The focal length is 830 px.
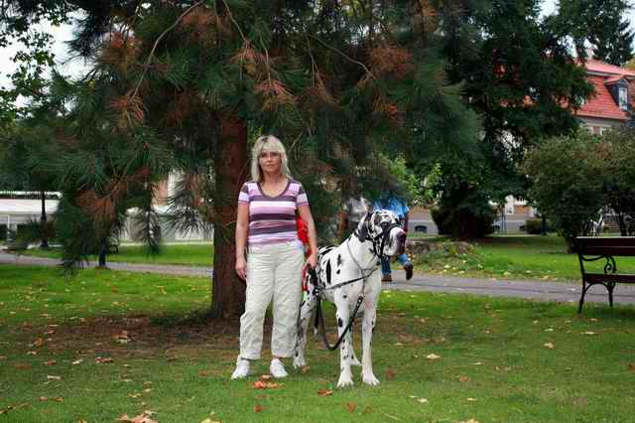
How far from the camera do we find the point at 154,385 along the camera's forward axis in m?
6.25

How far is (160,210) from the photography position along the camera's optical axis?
24.5 ft

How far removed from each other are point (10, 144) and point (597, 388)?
560cm

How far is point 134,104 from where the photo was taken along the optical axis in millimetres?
7152

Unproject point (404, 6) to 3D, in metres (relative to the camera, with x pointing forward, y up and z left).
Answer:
(8.98, 2.21, -0.94)

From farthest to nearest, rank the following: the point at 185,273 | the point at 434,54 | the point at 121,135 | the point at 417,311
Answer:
1. the point at 185,273
2. the point at 417,311
3. the point at 434,54
4. the point at 121,135

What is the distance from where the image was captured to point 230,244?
8234 mm

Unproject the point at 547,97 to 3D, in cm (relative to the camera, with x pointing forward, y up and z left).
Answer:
(3319, 453, -916)

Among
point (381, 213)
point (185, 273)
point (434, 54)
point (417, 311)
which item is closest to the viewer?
point (381, 213)

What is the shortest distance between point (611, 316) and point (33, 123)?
7057 mm

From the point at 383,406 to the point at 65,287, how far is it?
1191cm

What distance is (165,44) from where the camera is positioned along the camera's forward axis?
7988 millimetres

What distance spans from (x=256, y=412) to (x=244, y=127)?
462 cm

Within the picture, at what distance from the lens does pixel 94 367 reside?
7.18 m

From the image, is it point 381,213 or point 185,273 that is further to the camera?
point 185,273

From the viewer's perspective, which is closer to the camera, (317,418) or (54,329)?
(317,418)

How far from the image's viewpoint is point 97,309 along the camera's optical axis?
12.3 metres

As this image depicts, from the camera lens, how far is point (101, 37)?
30.2 feet

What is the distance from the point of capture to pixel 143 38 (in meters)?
7.87

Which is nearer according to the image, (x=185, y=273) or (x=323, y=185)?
(x=323, y=185)

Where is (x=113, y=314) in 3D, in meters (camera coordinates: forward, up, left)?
(11.55, -1.42, 2.83)

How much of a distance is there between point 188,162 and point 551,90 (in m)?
28.0

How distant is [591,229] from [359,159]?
1658 centimetres
